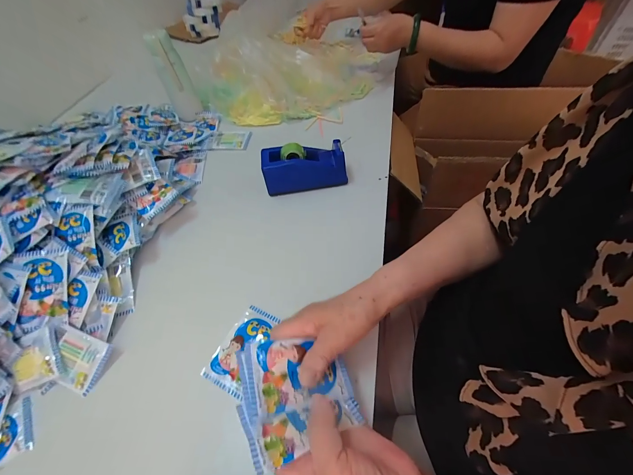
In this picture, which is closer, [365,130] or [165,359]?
[165,359]

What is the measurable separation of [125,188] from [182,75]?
341 millimetres

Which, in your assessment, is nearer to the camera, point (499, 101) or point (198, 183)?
point (198, 183)

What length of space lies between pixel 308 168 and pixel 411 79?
72.6cm

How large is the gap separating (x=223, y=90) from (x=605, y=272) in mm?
753

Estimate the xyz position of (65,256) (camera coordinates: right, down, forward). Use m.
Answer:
(-0.340, 0.026, 0.380)

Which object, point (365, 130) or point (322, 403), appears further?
point (365, 130)

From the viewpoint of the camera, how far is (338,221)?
0.538 meters

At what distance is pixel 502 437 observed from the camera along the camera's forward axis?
215 millimetres

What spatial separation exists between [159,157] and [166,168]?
0.087ft

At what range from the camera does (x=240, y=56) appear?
0.676 meters

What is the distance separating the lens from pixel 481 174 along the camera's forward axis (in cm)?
53.7

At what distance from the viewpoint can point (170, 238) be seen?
496 millimetres

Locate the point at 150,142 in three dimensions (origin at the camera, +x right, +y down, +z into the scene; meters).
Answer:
(-0.362, -0.207, 0.613)

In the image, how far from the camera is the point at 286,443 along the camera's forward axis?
23.4 cm

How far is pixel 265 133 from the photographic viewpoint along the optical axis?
0.663 metres

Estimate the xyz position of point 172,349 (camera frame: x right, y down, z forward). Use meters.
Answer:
(-0.221, 0.172, 0.430)

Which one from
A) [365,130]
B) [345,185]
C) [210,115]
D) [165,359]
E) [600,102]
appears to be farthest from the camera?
[210,115]

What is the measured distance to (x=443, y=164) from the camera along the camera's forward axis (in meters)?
0.533

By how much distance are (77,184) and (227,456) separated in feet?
1.495

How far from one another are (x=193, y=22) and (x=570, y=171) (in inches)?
48.60

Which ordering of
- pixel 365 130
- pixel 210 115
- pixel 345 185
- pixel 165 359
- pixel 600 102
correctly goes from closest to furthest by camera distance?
pixel 600 102
pixel 165 359
pixel 345 185
pixel 365 130
pixel 210 115

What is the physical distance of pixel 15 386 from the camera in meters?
0.352
